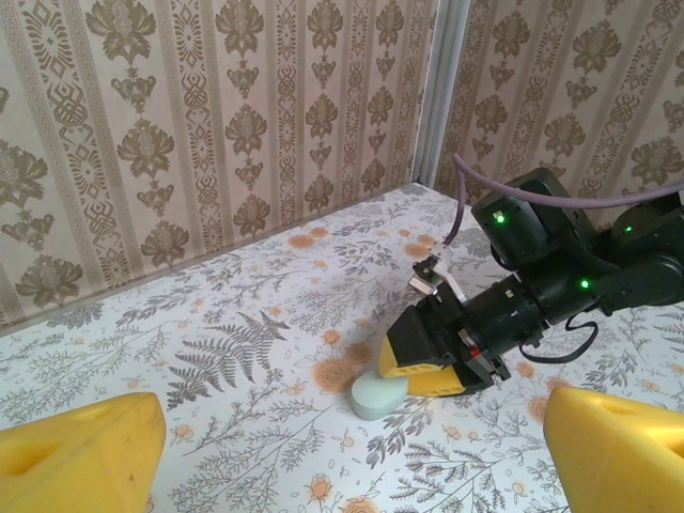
### Which object has the greater depth, pixel (142, 324) or pixel (285, 94)?
Pixel (285, 94).

### please estimate depth for pixel (473, 477)
Answer in inches.
14.0 inches.

### What's the camera-distance offset of pixel (276, 115) beyond pixel (107, 323) in inches?
5.5 inches.

### What's the camera's distance to pixel (541, 79) in inches?
27.3 inches.

### Guess how far pixel (296, 115) is from the lens. Answer in inches.
25.3 inches.

### Compute the norm of the vector from pixel (473, 477) to pixel (296, 115). Answer in inches.
20.9 inches.

